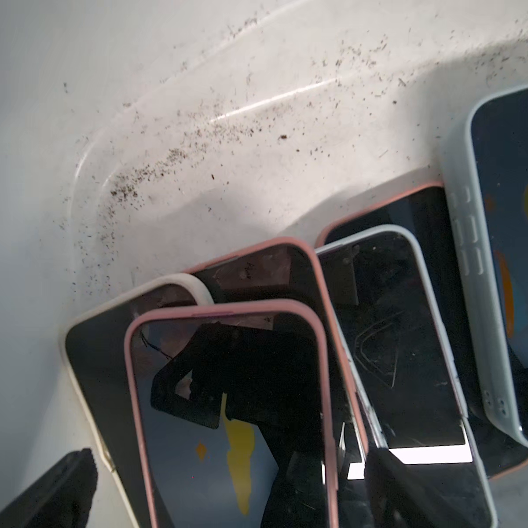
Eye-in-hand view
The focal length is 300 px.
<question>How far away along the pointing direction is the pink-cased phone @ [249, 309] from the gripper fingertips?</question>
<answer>1.4 in.</answer>
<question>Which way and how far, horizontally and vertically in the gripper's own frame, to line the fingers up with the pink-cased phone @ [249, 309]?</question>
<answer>0.3 in to the right, then 1.1 in up.</answer>
